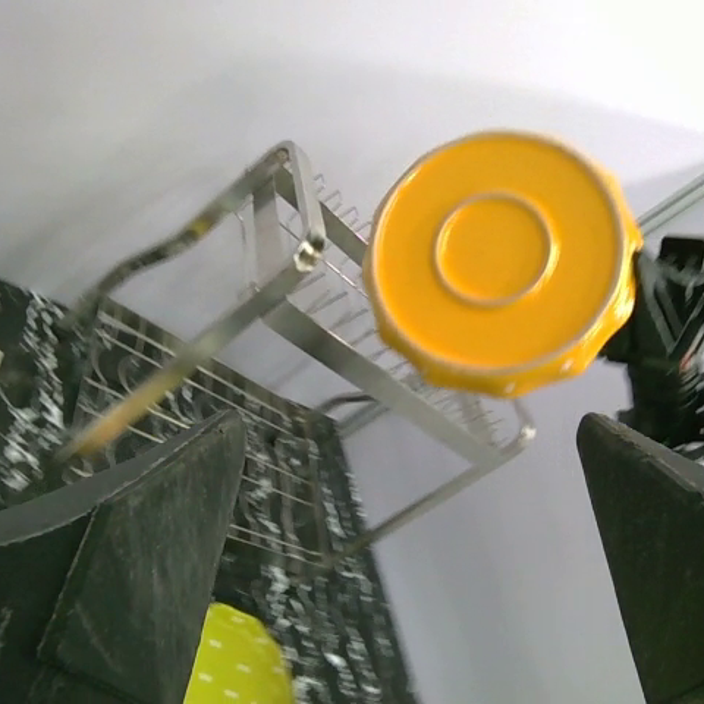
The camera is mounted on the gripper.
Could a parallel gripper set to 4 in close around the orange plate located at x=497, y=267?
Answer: no
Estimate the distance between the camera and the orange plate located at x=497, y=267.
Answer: ~14.8 in
